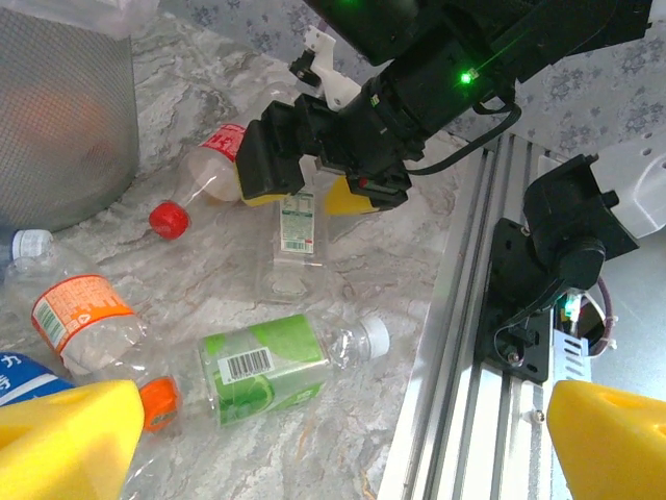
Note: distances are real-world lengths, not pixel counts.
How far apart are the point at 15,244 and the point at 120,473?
0.28 metres

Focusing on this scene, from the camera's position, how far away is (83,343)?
0.824ft

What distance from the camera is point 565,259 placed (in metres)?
0.33

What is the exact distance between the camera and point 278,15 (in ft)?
2.13

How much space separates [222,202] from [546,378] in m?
0.36

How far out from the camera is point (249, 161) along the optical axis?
0.30 meters

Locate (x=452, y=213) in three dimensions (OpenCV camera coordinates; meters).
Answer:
(0.138, -0.046, 0.495)

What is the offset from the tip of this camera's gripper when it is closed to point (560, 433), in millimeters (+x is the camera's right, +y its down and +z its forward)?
(47, 5, -4)

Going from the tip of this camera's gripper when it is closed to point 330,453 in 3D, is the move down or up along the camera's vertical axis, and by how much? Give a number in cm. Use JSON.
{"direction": "down", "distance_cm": 11.4}

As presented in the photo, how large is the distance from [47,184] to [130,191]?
0.09 metres

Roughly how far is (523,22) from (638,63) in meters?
0.46

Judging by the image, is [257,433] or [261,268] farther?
[261,268]

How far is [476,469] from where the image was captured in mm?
317

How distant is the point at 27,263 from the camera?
28.4 cm

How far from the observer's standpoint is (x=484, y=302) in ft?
1.37

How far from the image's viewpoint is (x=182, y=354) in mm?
270

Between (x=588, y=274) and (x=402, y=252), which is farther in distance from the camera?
(x=402, y=252)

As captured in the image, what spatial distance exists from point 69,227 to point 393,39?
31.5 cm

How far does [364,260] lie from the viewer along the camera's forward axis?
417mm

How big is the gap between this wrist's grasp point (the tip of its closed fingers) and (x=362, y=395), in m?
0.25

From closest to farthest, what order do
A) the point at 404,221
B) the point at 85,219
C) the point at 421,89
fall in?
the point at 421,89
the point at 85,219
the point at 404,221

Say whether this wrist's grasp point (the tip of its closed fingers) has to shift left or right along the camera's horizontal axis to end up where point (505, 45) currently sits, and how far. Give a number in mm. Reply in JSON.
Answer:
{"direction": "right", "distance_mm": 87}

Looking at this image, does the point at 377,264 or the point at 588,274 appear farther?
the point at 377,264

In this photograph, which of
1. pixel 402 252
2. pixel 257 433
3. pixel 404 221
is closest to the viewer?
pixel 257 433

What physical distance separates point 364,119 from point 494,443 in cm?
27.7

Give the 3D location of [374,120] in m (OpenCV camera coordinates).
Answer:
(0.024, -0.088, 0.275)

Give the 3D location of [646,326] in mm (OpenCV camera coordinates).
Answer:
(349, 86, 456)
